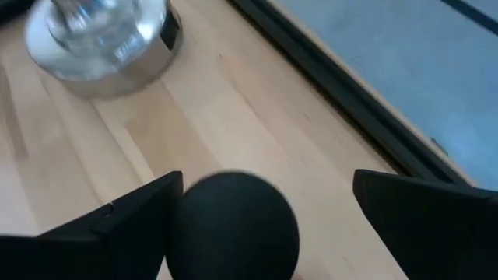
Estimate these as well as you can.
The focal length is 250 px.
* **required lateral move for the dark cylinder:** left
